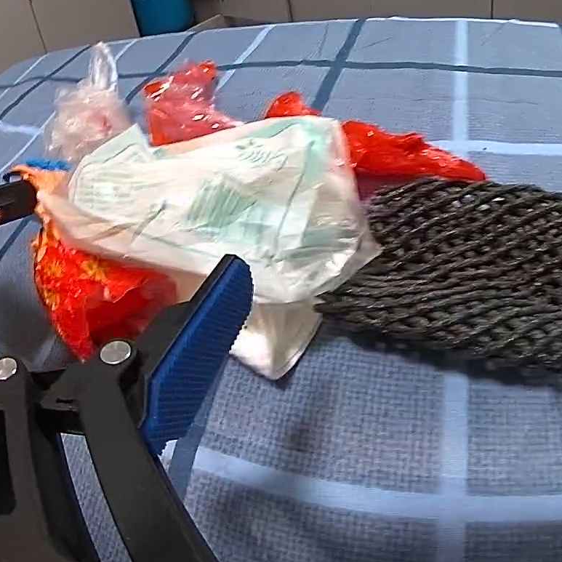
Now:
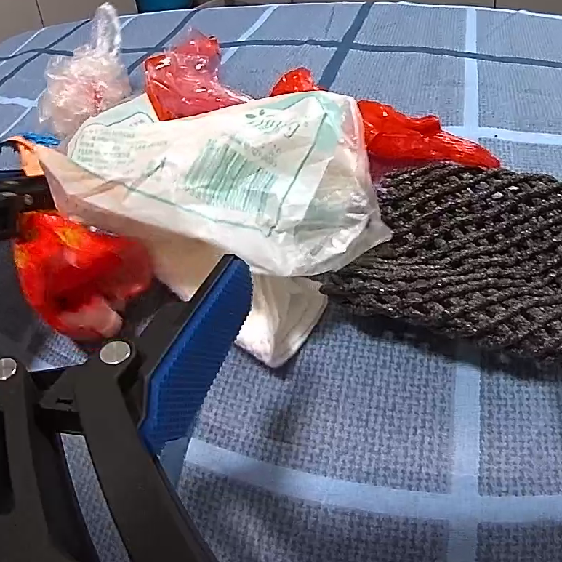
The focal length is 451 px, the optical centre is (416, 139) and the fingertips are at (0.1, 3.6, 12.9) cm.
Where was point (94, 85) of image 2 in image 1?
[103, 113]
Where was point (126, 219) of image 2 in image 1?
[135, 260]
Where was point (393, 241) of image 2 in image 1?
[384, 257]
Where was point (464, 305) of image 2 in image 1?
[448, 318]
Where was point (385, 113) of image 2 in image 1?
[371, 132]
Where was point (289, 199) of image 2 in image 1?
[284, 229]
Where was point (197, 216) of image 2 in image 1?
[201, 255]
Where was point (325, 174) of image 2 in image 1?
[315, 201]
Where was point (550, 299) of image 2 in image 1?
[533, 308]
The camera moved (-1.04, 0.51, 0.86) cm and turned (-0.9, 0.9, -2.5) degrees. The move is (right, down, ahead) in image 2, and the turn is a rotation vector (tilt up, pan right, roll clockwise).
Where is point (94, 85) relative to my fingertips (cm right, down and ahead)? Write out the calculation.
In image 1: (103, 113)
Lens distortion: too large to triangulate
Estimated depth ≈ 23.8 cm
Right of the camera ≈ -21.1 cm
Down from the camera ≈ -3.6 cm
From the fingertips = (right, down, depth) - fingertips = (-21.1, -3.6, 23.8) - (0.1, 3.6, 12.9) = (-21.2, -7.2, 10.9) cm
Is that point where the fingertips would close? no
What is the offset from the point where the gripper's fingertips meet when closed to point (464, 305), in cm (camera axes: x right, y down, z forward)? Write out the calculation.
In image 1: (448, 318)
Lens distortion: small
Corrected for the turn = (448, 318) rotated by (0.9, -0.9, 2.5) degrees = (433, 311)
Disparity in x = 433 - 464 = -31 px
Pixels from centre = 433 - 416 = 17 px
Depth = (focal length × move right - pixels from centre × move ahead) / disparity = (451 × (-1.04) - 17 × 0.86) / (-31) = (-469.04 - 14.62) / (-31) = -483.66 / (-31) = 15.6 cm
Right of the camera ≈ 1.8 cm
Down from the camera ≈ 6.1 cm
From the fingertips = (right, down, depth) - fingertips = (1.8, 6.1, 15.6) - (0.1, 3.6, 12.9) = (1.7, 2.5, 2.7) cm
Is that point where the fingertips would close? no
